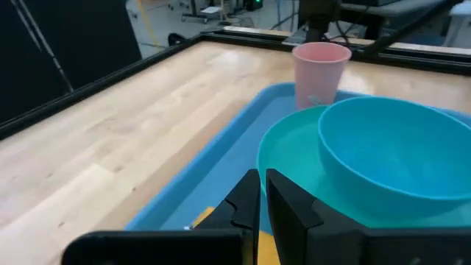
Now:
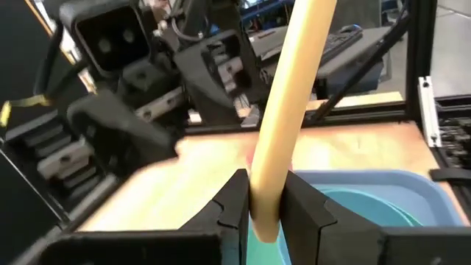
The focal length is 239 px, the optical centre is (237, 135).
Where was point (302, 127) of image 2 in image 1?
[351, 59]
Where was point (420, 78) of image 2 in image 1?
out of view
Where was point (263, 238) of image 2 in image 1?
moved
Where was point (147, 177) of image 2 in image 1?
[172, 69]
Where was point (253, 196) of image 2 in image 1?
moved
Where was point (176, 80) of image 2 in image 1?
out of view
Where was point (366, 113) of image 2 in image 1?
[429, 59]
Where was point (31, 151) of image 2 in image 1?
moved
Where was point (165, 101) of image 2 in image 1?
out of view
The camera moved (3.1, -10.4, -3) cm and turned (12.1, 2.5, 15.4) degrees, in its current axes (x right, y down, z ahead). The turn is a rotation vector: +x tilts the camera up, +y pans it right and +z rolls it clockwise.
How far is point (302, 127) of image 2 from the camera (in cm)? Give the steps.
Same point in image 1: (351, 59)
Lens distortion: small
With the camera's turn undone = (351, 59) rotated by (-12.1, -2.5, -15.4) degrees = (317, 88)
Parallax in y = 88 - 127 = -39 px
Pixels from centre = 88 - 135 = -47 px
Depth = (focal length * move down - pixels from centre * move ahead) / parallax = (239 * (-10.4) - (-47) * (-3)) / (-39) = (-2485.6 - 141) / (-39) = -2626.6 / (-39) = 67.3 cm
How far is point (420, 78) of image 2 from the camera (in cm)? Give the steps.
Same point in image 1: out of view, so can't triangulate
Depth by eye ~ 51.1 cm
